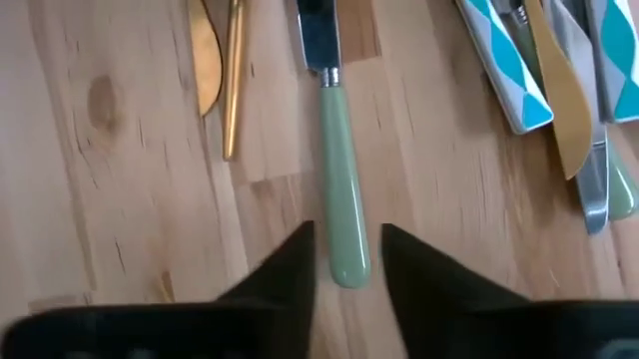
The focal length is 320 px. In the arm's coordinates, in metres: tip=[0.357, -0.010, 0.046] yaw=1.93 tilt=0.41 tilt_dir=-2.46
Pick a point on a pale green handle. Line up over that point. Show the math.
Pale green handle: at (344, 213)
Spot straight below the gripper: (360, 221)
Offset right in the image ~ -0.007 m
Offset up in the image ~ 0.003 m
Image right, in the arm's axes = (cos(yaw), sin(yaw)) = (cos(1.93), sin(1.93)) = (-0.352, 0.936)
Image up, in the arm's axes = (-sin(yaw), cos(yaw)) = (-0.936, -0.352)
Move = offset right * image right + offset up * image up = -0.007 * (-0.352, 0.936) + 0.003 * (-0.936, -0.352) = (0.000, -0.008) m
Target = tip + move = (0.357, -0.010) + (0.000, -0.008) = (0.357, -0.018) m
Length of the move = sqrt(0.000**2 + (-0.008)**2) = 0.008 m
Lined up before the move (within 0.02 m)? 0.008 < 0.02, so yes
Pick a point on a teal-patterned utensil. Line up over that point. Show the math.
Teal-patterned utensil: at (526, 109)
Spot straight below the gripper: (360, 221)
Offset right in the image ~ 0.072 m
Offset up in the image ~ 0.049 m
Image right, in the arm's axes = (cos(yaw), sin(yaw)) = (cos(1.93), sin(1.93)) = (-0.352, 0.936)
Image up, in the arm's axes = (-sin(yaw), cos(yaw)) = (-0.936, -0.352)
Move = offset right * image right + offset up * image up = 0.072 * (-0.352, 0.936) + 0.049 * (-0.936, -0.352) = (-0.071, 0.050) m
Target = tip + move = (0.357, -0.010) + (-0.071, 0.050) = (0.286, 0.040) m
Length of the move = sqrt((-0.071)**2 + 0.050**2) = 0.087 m
Lined up before the move (within 0.02 m)? 0.087 >= 0.02, so no
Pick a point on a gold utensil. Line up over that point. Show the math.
Gold utensil: at (564, 93)
Spot straight below the gripper: (360, 221)
Offset right in the image ~ 0.089 m
Offset up in the image ~ 0.057 m
Image right, in the arm's axes = (cos(yaw), sin(yaw)) = (cos(1.93), sin(1.93)) = (-0.352, 0.936)
Image up, in the arm's axes = (-sin(yaw), cos(yaw)) = (-0.936, -0.352)
Move = offset right * image right + offset up * image up = 0.089 * (-0.352, 0.936) + 0.057 * (-0.936, -0.352) = (-0.085, 0.063) m
Target = tip + move = (0.357, -0.010) + (-0.085, 0.063) = (0.272, 0.053) m
Length of the move = sqrt((-0.085)**2 + 0.063**2) = 0.106 m
Lined up before the move (within 0.02 m)? 0.106 >= 0.02, so no
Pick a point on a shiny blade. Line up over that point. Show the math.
Shiny blade: at (322, 54)
Spot straight below the gripper: (360, 221)
Offset right in the image ~ -0.018 m
Offset up in the image ~ 0.080 m
Image right, in the arm's axes = (cos(yaw), sin(yaw)) = (cos(1.93), sin(1.93)) = (-0.352, 0.936)
Image up, in the arm's axes = (-sin(yaw), cos(yaw)) = (-0.936, -0.352)
Move = offset right * image right + offset up * image up = -0.018 * (-0.352, 0.936) + 0.080 * (-0.936, -0.352) = (-0.069, -0.045) m
Target = tip + move = (0.357, -0.010) + (-0.069, -0.045) = (0.288, -0.055) m
Length of the move = sqrt((-0.069)**2 + (-0.045)**2) = 0.082 m
Lined up before the move (within 0.02 m)? 0.082 >= 0.02, so no
